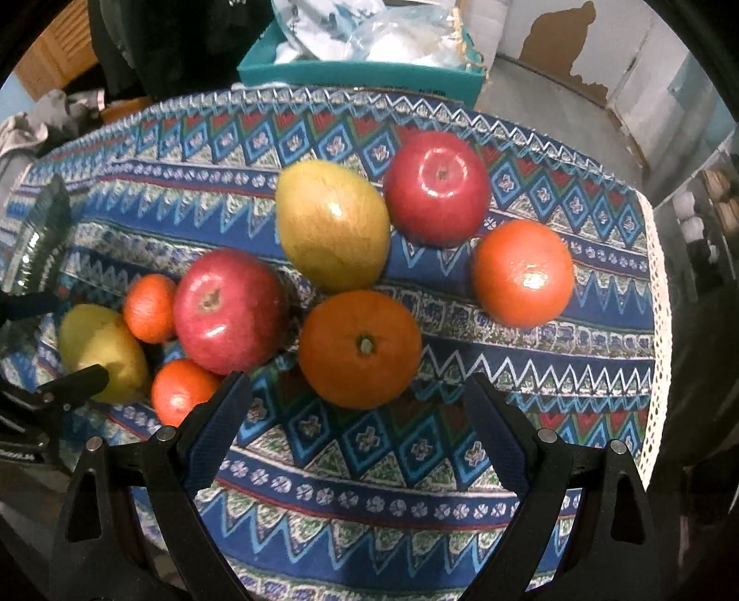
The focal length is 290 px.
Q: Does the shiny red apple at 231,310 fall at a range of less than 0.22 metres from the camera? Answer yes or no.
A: Yes
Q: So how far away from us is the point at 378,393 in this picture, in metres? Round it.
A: That's 0.13 metres.
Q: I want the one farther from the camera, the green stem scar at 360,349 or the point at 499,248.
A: It would be the point at 499,248.
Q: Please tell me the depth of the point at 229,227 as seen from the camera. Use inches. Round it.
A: Somewhere near 8 inches.
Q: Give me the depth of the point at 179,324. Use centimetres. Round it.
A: That's 13 centimetres.
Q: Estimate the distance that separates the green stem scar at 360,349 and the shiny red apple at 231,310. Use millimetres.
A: It's about 63 millimetres.
